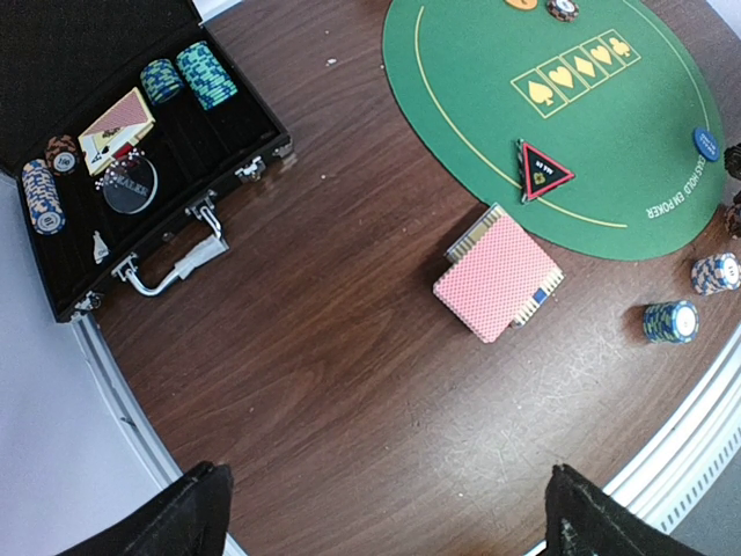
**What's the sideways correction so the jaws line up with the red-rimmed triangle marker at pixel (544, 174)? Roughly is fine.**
6 in right

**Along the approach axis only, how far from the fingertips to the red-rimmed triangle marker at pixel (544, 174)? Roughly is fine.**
12 in

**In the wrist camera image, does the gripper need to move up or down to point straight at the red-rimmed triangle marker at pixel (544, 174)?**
up

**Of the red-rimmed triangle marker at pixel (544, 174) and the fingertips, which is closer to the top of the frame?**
the red-rimmed triangle marker at pixel (544, 174)

